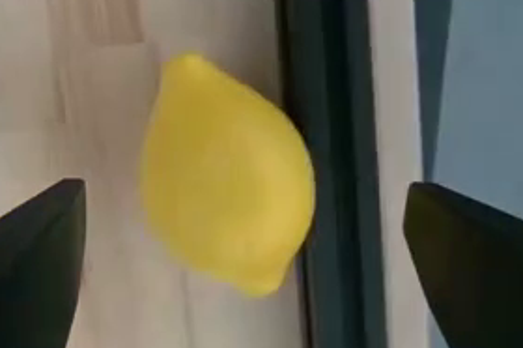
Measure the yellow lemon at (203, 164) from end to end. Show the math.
Actual size ≈ 4.6 cm
Edge pixels: (146, 136), (310, 218)
Size in pixels = √((310 − 146)² + (218 − 136)²) = 183 px
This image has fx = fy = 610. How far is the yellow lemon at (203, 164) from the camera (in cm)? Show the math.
Distance = focal length × actual size ÷ size in pixels = 610 × 4.6 ÷ 183 = 15.3 cm
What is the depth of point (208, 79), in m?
0.15
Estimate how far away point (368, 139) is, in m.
0.17
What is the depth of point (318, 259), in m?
0.18
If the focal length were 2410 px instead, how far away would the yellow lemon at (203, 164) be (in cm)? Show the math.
Distance = focal length × actual size ÷ size in pixels = 2410 × 4.6 ÷ 183 = 60.6 cm
